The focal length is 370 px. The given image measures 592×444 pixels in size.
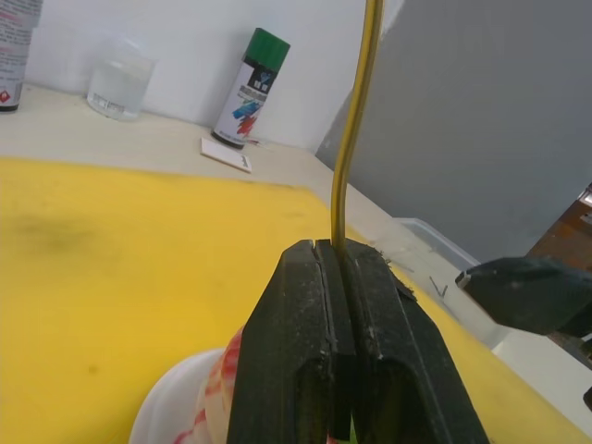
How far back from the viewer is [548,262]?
139 mm

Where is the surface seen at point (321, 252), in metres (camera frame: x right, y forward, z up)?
(0.004, 0.080, -0.007)

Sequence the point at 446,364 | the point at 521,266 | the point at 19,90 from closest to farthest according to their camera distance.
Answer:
the point at 446,364
the point at 521,266
the point at 19,90

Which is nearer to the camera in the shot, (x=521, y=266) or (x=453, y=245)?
(x=521, y=266)

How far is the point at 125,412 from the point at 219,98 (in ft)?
1.827

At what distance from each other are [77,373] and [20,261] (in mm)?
81

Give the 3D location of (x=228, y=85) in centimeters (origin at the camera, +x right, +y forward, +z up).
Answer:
(-12.8, 62.7, 23.3)

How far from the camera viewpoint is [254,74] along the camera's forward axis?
0.566m

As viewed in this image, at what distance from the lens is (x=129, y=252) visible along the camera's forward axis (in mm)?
258

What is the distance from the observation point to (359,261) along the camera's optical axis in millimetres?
76

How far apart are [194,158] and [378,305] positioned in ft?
1.555

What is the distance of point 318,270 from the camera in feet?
0.241

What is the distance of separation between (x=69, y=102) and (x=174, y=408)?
1.470 feet

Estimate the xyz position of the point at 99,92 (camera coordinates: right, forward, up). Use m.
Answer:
(-0.262, 0.465, 0.165)

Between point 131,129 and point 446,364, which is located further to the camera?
point 131,129

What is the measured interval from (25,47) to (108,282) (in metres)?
0.280

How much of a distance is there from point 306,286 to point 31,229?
0.237m

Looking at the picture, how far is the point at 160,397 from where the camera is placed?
0.159m

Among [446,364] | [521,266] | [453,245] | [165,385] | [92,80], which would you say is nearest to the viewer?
[446,364]

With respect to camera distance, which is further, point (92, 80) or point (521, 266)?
point (92, 80)

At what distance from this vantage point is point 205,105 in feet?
2.047

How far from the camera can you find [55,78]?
1.506 feet

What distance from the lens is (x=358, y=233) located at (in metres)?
0.554
